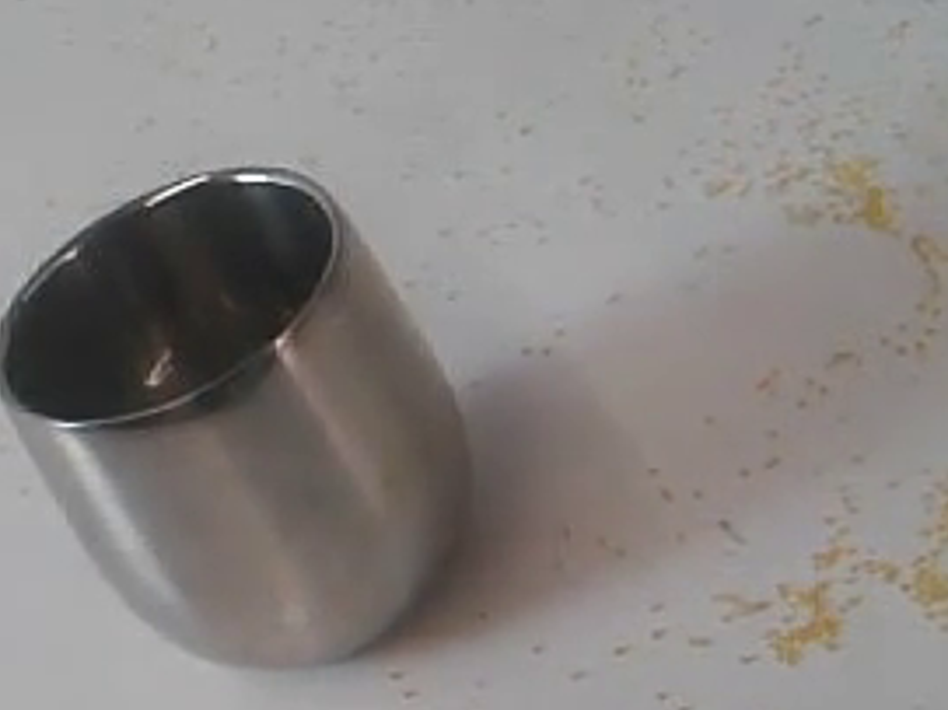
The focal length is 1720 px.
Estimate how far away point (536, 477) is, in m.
0.35
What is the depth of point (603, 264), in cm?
38.7
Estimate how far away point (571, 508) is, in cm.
33.6
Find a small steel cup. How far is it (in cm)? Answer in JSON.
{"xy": [302, 512], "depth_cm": 29.3}
